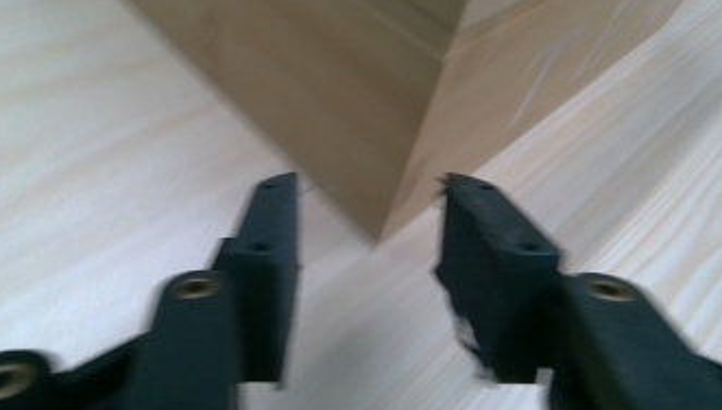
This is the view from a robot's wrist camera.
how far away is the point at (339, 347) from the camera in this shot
13cm
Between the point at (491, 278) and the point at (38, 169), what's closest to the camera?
The point at (491, 278)
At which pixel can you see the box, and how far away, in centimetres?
(393, 70), 11cm
